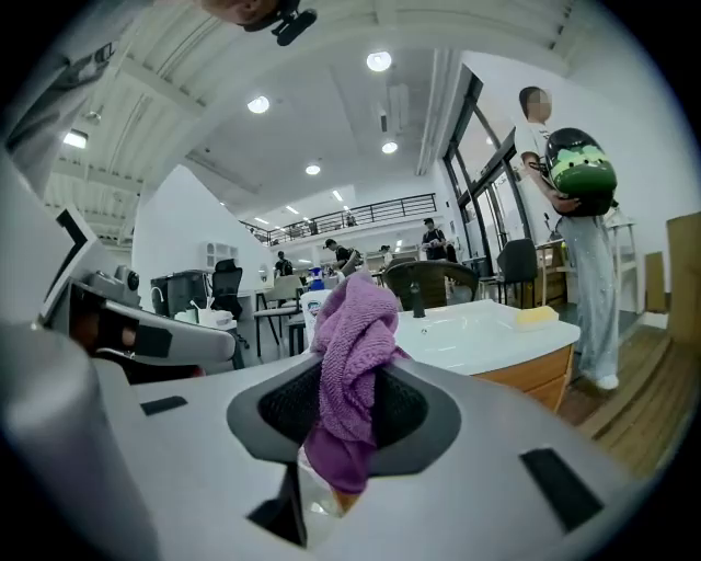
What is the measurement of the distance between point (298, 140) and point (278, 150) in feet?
2.231

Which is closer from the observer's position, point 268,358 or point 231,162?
point 268,358

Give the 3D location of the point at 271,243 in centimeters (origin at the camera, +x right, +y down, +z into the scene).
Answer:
(-307.1, -128.7, 626.3)

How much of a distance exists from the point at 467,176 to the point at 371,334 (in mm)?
5550

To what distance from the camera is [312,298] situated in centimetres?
35.9

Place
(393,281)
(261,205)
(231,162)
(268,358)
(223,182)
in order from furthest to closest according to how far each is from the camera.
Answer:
(261,205)
(223,182)
(231,162)
(268,358)
(393,281)

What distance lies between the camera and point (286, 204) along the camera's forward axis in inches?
239.34

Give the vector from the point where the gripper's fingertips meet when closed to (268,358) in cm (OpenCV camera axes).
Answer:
(-75.1, 75.1, 130.8)

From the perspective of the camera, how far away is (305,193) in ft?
19.742

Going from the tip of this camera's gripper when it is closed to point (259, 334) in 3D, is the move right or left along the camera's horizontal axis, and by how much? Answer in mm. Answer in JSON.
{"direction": "left", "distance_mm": 888}

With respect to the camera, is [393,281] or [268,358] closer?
[393,281]

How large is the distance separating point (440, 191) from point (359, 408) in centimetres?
661.5

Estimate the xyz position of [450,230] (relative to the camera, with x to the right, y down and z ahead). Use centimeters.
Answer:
(347.3, -151.6, 493.5)

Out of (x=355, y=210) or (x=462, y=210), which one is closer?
(x=462, y=210)

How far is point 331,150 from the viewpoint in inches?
176.09

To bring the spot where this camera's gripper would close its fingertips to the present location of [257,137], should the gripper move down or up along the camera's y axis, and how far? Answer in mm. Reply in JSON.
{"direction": "up", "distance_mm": 3775}

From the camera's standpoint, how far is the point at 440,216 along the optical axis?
545.2cm

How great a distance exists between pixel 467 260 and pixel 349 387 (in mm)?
5586

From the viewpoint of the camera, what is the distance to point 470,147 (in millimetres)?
3004

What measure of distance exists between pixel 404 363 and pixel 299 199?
275.24 inches

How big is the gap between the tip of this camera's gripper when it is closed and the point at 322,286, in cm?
27.5

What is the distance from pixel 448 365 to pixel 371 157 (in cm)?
643.8

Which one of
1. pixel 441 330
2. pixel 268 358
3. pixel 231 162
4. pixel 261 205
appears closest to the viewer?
pixel 441 330

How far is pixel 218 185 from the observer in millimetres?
4253

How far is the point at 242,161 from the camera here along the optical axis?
13.146 feet

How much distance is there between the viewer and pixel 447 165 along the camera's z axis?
4.433 meters

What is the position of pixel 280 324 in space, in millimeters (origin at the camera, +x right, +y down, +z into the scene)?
(-892, 661, 2088)
